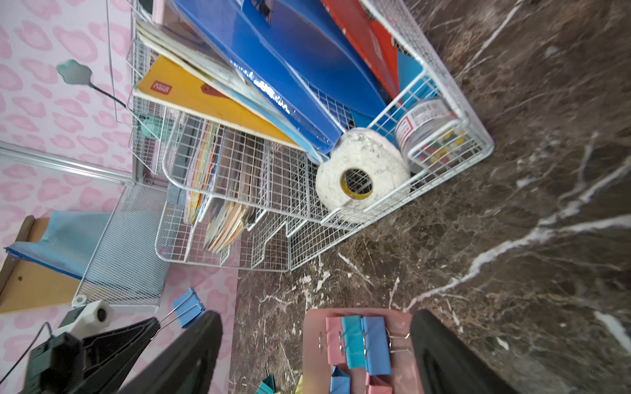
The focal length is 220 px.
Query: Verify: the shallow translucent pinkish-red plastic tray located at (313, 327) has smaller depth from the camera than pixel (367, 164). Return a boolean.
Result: False
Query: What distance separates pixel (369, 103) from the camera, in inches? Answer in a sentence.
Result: Pixel (369, 103) has a depth from the camera of 11.1 inches.
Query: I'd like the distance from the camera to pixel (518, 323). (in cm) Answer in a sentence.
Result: Seen from the camera, pixel (518, 323) lies at a depth of 16.5 centimetres.
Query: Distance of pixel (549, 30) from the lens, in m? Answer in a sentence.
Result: Relative to the camera, pixel (549, 30) sits at a depth of 0.188 metres.
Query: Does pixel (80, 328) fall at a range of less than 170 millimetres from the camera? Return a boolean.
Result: False
